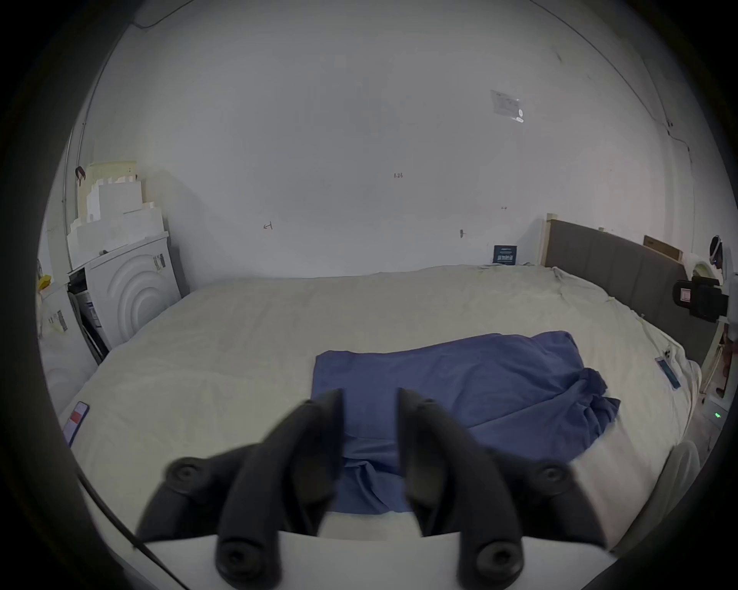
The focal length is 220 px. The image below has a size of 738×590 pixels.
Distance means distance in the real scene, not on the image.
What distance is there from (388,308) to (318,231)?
0.561m

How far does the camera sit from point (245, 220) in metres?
0.943

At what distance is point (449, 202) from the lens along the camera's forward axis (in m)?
0.984

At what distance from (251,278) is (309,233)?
39.3 centimetres

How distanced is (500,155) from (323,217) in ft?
3.319

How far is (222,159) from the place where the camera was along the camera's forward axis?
0.797m

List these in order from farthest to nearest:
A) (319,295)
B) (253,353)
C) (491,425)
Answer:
(319,295) > (253,353) > (491,425)

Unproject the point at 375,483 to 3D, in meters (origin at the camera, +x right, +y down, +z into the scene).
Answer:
(0.008, 0.252, 0.220)

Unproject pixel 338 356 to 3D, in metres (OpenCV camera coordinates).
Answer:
(-0.065, 0.126, 0.441)

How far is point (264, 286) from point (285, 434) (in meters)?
0.953

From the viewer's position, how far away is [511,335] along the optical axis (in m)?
0.450

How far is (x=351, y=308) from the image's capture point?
696 millimetres

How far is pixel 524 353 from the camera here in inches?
15.72

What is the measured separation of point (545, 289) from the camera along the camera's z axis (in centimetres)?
73.4

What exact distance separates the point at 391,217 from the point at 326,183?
0.348 m

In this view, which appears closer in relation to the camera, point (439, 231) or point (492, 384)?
point (492, 384)

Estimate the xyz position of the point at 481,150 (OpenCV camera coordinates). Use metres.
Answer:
(0.584, -0.759, 0.873)

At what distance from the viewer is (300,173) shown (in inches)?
34.67

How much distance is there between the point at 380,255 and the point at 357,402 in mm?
816

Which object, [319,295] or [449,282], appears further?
[449,282]

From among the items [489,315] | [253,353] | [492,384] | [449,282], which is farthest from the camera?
[449,282]

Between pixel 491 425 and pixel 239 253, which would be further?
pixel 239 253

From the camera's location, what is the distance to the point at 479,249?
3.587 feet
